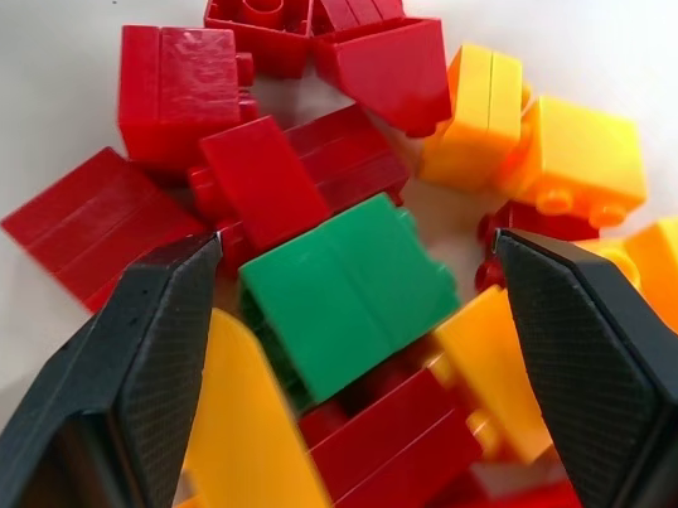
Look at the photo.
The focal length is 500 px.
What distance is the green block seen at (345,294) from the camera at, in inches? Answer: It's 4 in away.
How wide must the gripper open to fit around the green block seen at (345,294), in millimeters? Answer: That'd be about 39 mm.
